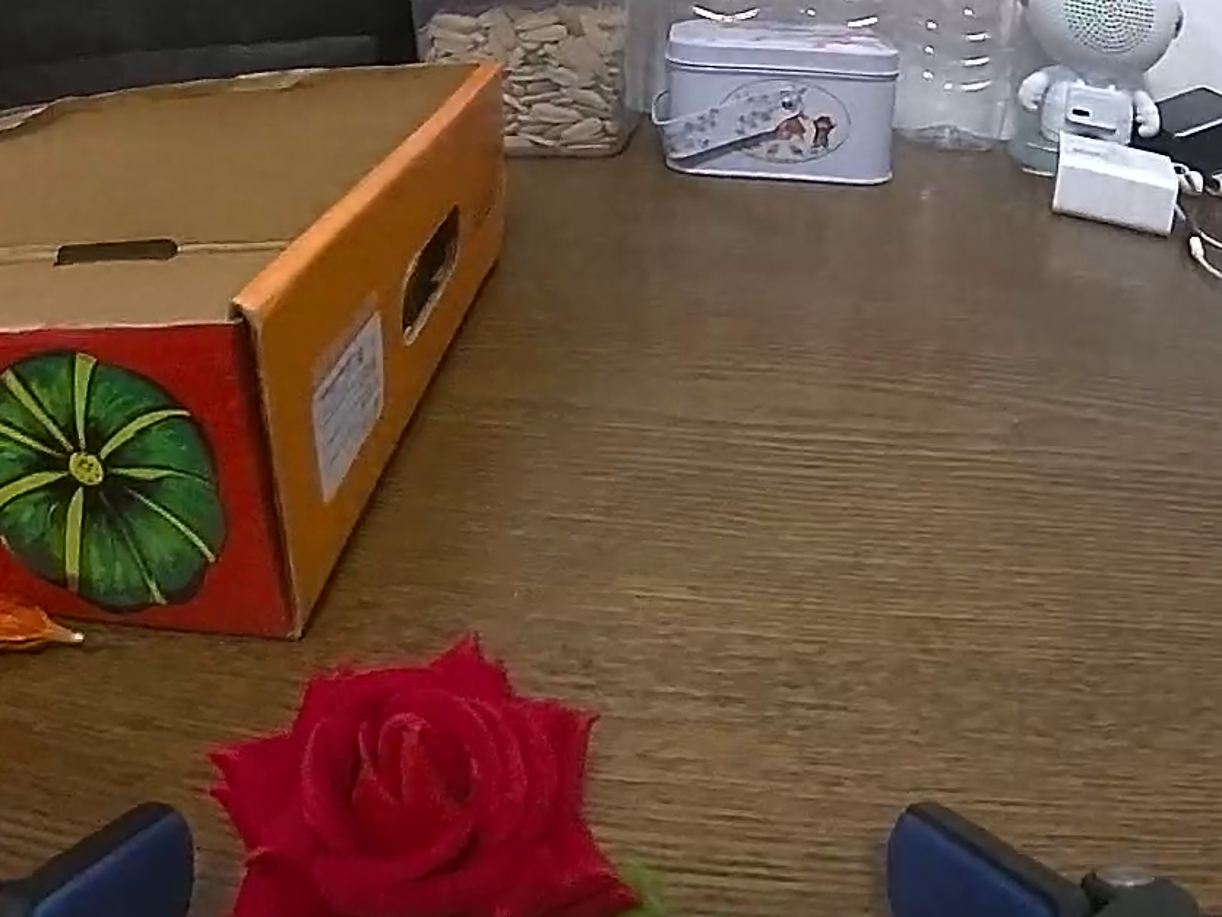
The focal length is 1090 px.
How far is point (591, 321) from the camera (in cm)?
33.3
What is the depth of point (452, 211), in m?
0.294
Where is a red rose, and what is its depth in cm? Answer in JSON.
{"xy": [417, 827], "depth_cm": 13.8}
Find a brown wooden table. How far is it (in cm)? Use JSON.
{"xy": [914, 476], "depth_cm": 25.7}
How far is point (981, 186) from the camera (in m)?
0.456
